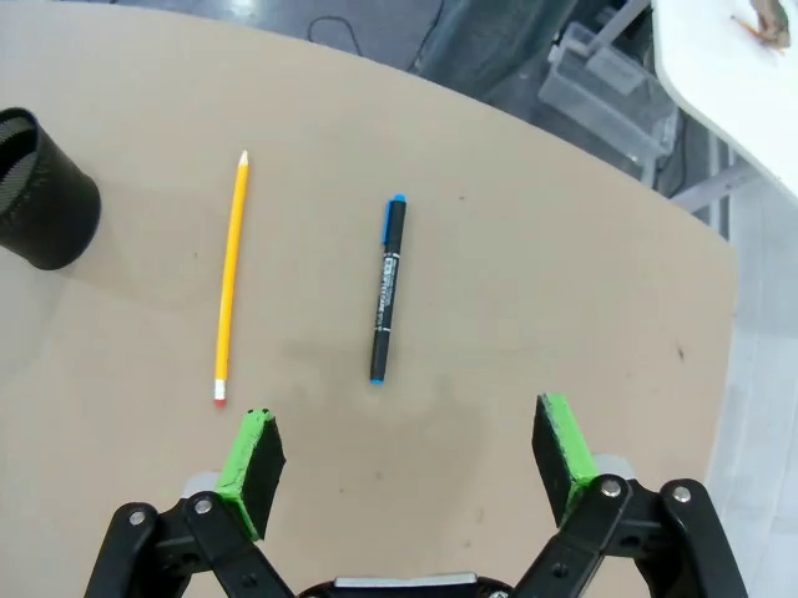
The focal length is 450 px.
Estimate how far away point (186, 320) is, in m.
0.278
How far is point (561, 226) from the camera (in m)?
0.343
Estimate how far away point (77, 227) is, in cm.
25.3
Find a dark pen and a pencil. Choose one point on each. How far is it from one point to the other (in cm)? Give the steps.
Dark pen: pixel (394, 212), depth: about 30.9 cm
Pencil: pixel (233, 233), depth: about 29.0 cm
Difference in the image plane: about 11.0 cm
Depth difference = 30.9 - 29.0 = 1.9 cm
Distance = sqrt(difference in the image plane^2 + depth difference^2) = sqrt(11.0^2 + 1.9^2) = 11.2 cm
